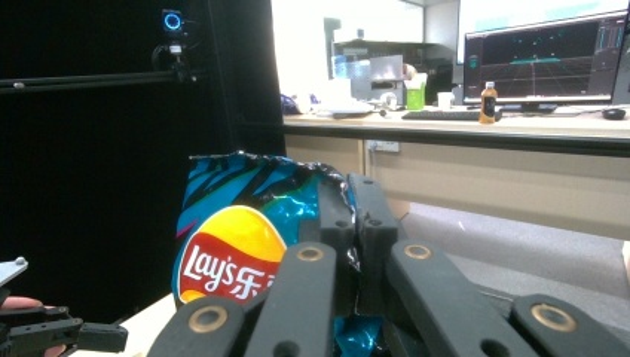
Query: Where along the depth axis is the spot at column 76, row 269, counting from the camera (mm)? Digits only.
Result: 1135
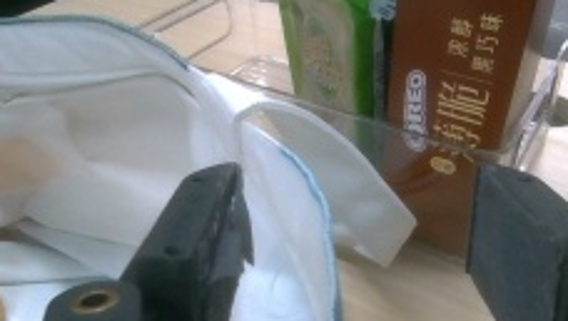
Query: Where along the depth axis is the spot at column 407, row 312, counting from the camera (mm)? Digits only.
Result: 266
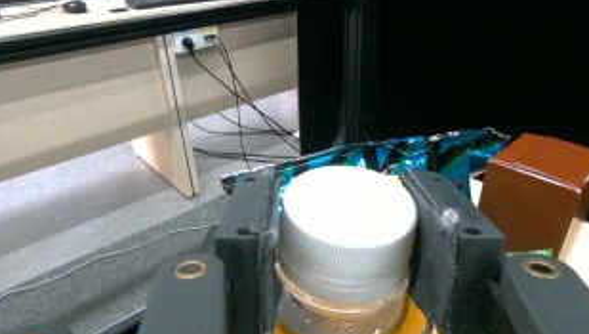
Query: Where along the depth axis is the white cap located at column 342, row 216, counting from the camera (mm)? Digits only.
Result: 81
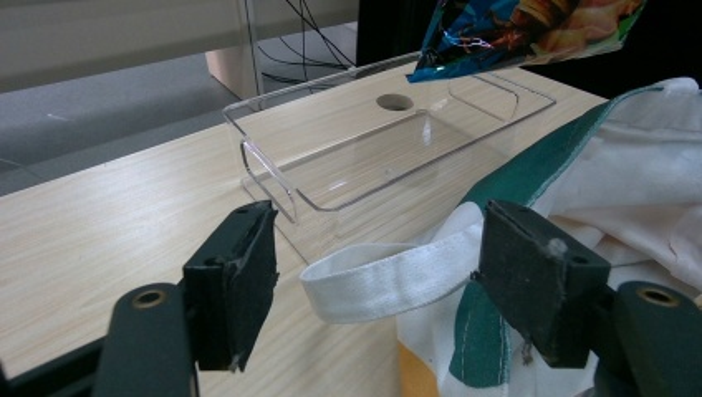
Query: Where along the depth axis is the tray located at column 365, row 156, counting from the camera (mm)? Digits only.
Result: 383
